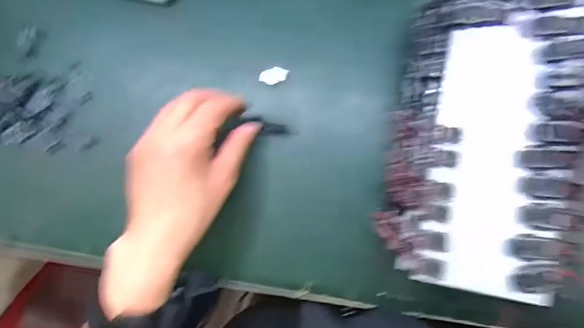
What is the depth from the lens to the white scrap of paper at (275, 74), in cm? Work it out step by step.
Edges: (258, 81), (289, 70)
Real size parallel to the image plane ≈ 3.0 cm
Size in pixels = sqrt((289 - 258)^2 + (81 - 70)^2) = 33 px
Focal length ≈ 370 px
Distance = focal length * real size / size in pixels = 370 * 3.0 / 33 = 33.6 cm
